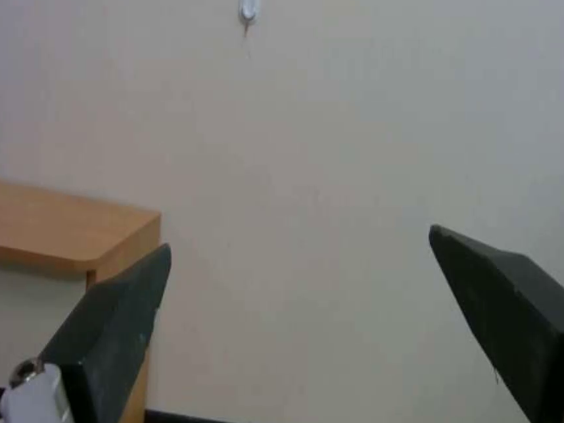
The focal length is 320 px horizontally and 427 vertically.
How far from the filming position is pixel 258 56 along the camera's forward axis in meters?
0.76

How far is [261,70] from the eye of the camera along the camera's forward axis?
0.77 metres

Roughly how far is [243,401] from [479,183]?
2.556 ft

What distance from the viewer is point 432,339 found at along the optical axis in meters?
0.91

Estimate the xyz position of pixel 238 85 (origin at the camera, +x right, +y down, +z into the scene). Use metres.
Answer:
(-0.103, -0.228, 0.767)

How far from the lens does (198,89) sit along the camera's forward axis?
76.1 cm

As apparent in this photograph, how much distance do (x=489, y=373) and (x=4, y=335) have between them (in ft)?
3.73

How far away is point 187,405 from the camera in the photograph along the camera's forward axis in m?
0.88

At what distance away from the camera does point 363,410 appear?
3.032ft

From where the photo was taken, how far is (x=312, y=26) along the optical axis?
0.76m

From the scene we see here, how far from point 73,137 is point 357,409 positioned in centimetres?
92.4

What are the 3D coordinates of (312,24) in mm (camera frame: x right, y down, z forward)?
(73, -333, 761)

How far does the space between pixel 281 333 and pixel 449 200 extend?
521mm

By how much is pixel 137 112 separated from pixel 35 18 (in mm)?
269

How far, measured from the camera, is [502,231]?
87.9cm

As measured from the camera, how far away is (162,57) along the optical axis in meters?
0.74

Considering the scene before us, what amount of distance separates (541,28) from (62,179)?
4.018 feet

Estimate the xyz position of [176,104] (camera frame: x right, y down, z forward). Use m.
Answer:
(-0.252, -0.192, 0.761)
